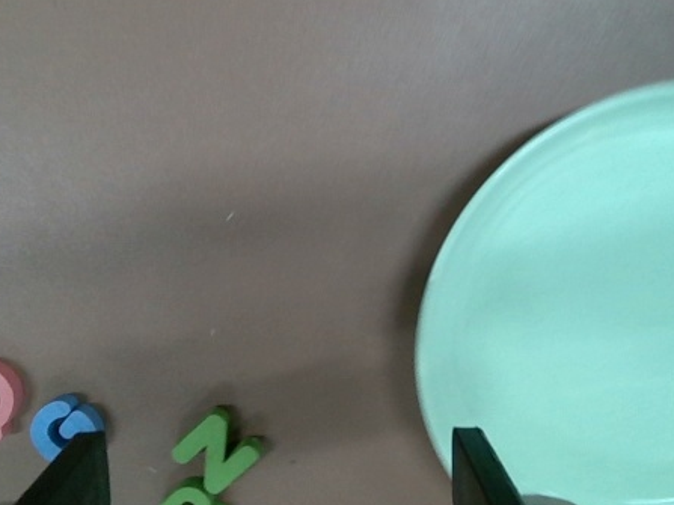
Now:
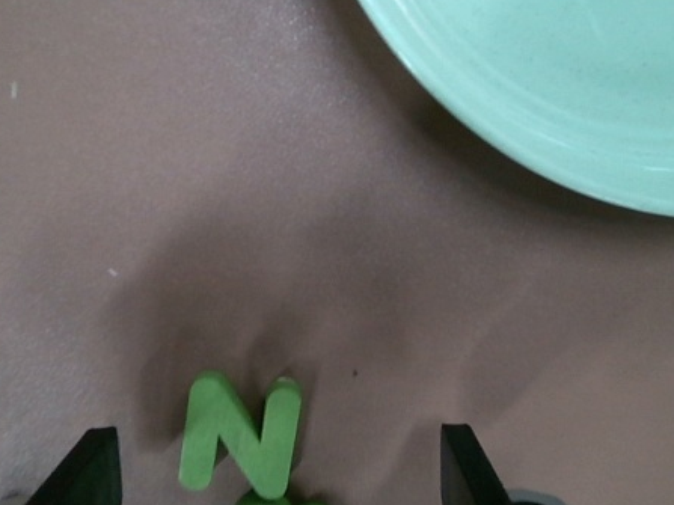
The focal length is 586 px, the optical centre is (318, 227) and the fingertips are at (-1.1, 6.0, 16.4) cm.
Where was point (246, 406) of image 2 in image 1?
[227, 440]
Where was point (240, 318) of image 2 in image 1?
[256, 397]
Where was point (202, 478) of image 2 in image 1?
[184, 458]
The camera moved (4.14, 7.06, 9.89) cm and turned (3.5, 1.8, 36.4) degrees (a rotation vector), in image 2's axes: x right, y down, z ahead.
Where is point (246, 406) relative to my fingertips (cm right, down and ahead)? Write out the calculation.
Match in image 1: (227, 440)
Lens distortion: small
Without the rotation = (227, 440) rotated by (-3.5, -1.8, -36.4) degrees = (366, 498)
Shift in x = 366 - 246 = 120 px
Pixels from centre = 366 - 318 = 48 px
Depth = (focal length · move right - pixels from centre · move ahead) / shift = (586 · 4.14 - 48 · 9.89) / 120 = (2426.04 - 474.72) / 120 = 1951.32 / 120 = 16.3 cm
Right of the camera = (x - centre x) · depth / focal length = (246 - 318) · 16.3 / 586 = -2.0 cm
Down from the camera = (y - centre y) · depth / focal length = (406 - 227) · 16.3 / 586 = 5.0 cm
From the fingertips = (right, down, depth) - fingertips = (-2.0, 5.0, 16.3) - (-1.1, 6.0, 16.4) = (-0.9, -1.0, -0.1) cm
Would the fingertips close on that exact spot? yes
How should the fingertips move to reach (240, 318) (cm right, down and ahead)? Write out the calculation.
Match in image 1: (256, 397)
Lens distortion: small
Without the rotation = (256, 397) rotated by (-3.5, -1.8, -36.4) degrees = (364, 444)
Shift in y = 444 - 318 = 126 px
Pixels from centre = 444 - 227 = 217 px
Depth = (focal length · move down - pixels from centre · move ahead) / shift = (586 · 7.06 - 217 · 9.89) / 126 = (4137.16 - 2146.13) / 126 = 1991.03 / 126 = 15.8 cm
Right of the camera = (x - centre x) · depth / focal length = (240 - 318) · 15.8 / 586 = -2.1 cm
Down from the camera = (y - centre y) · depth / focal length = (318 - 227) · 15.8 / 586 = 2.5 cm
From the fingertips = (right, down, depth) - fingertips = (-2.1, 2.5, 15.8) - (-1.1, 6.0, 16.4) = (-1.0, -3.5, -0.6) cm
Would the fingertips close on that exact spot? no
